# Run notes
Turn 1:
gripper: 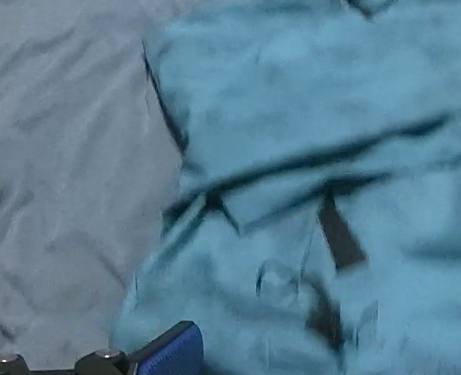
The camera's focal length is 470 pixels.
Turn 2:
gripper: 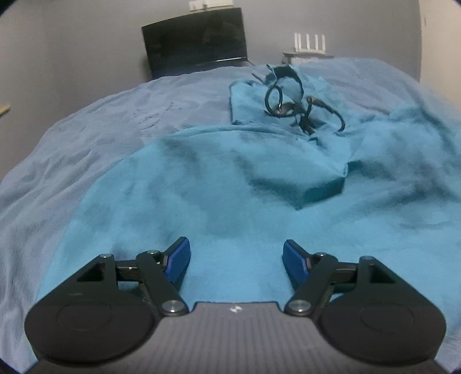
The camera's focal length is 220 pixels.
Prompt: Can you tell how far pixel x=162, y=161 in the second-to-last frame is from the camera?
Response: 520mm

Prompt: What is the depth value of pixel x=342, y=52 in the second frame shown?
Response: 1570mm

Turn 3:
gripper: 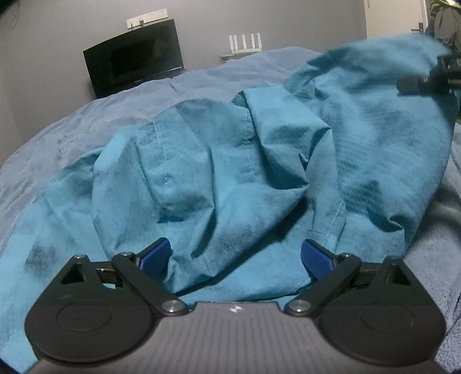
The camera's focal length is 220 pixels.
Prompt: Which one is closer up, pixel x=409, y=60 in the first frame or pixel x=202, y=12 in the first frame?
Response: pixel x=409, y=60 in the first frame

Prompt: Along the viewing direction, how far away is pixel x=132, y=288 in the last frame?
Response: 74mm

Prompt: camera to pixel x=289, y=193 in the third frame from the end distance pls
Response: 410mm

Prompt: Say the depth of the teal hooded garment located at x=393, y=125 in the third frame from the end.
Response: 475mm

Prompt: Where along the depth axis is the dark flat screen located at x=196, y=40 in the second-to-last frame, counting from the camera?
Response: 1380mm

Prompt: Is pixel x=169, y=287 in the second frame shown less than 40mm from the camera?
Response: no

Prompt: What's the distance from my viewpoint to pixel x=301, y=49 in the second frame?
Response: 1575mm

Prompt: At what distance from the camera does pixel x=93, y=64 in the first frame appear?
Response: 652mm

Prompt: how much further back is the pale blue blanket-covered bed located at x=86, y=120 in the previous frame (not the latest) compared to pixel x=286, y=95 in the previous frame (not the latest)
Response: 211mm

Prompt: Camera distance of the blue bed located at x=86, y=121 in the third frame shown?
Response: 607mm

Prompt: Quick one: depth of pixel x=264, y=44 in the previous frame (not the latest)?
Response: 1563mm

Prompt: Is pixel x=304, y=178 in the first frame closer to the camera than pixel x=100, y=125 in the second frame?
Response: yes

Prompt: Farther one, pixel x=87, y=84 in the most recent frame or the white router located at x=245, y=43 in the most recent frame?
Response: the white router located at x=245, y=43 in the most recent frame

